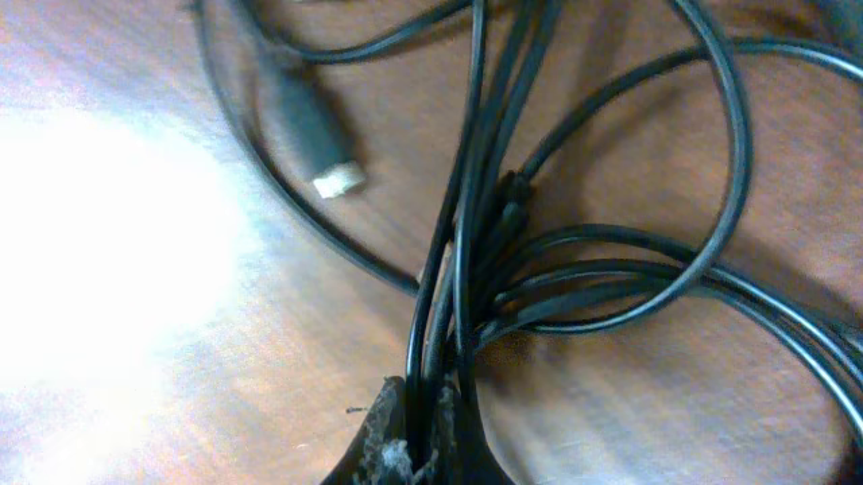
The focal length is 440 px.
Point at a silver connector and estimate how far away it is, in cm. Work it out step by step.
Position in the image: (343, 177)
Opposite edges: (317, 191), (360, 169)
Apparent size = √((360 − 317)² + (191 − 169)²) = 48 px
True size ≈ 1.3 cm
Distance from the camera = focal length × true size ÷ apparent size = 440 × 1.3 ÷ 48 = 11.9 cm
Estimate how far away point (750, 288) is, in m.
0.090
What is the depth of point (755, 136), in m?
0.093
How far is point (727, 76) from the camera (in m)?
0.089
